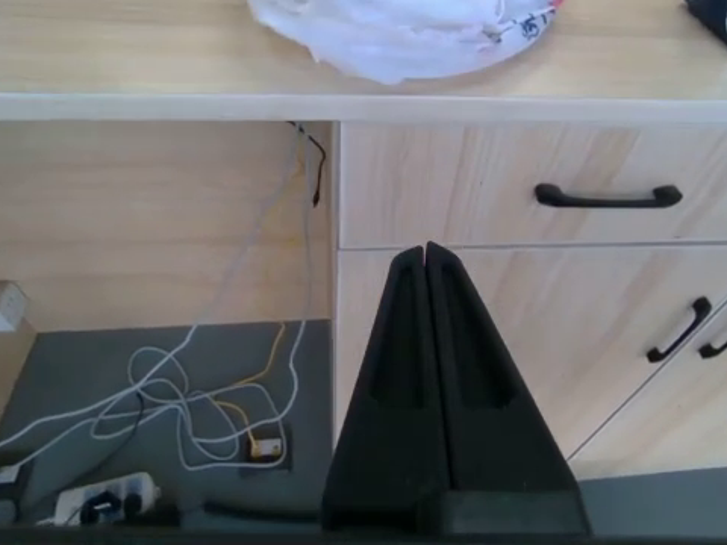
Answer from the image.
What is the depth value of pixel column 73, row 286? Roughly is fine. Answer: roughly 118 cm
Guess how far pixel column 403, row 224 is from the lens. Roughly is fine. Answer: roughly 42 cm
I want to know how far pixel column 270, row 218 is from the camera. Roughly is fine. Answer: roughly 105 cm
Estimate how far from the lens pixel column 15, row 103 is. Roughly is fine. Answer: roughly 32 cm
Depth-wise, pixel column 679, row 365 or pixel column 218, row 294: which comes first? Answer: pixel column 679, row 365
